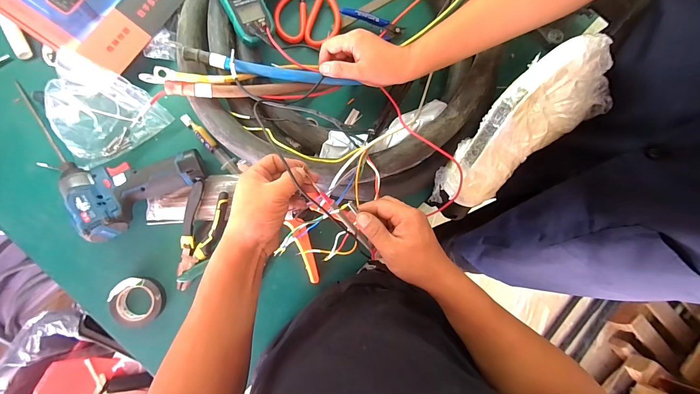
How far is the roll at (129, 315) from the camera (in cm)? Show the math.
Opposite edges: (107, 301), (165, 301)
Physical size ≈ 8.7 cm
Size in the image = 165 − 107 = 58 px
Focal length ≈ 320 px
Distance from the camera = focal length × physical size ÷ size in the image = 320 × 8.7 ÷ 58 = 48.0 cm
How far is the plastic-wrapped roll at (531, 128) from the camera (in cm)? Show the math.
Opposite edges: (430, 198), (612, 61)
Physical size ≈ 31.7 cm
Size in the image = √((612 − 430)² + (198 − 61)²) = 228 px
Distance from the camera = focal length × physical size ÷ size in the image = 320 × 31.7 ÷ 228 = 44.5 cm
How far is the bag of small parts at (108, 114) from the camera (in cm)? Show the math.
Opposite edges: (58, 50), (148, 139)
Physical size ≈ 18.7 cm
Size in the image = √((148 − 58)² + (139 − 50)²) = 127 px
Distance from the camera = focal length × physical size ÷ size in the image = 320 × 18.7 ÷ 127 = 47.1 cm
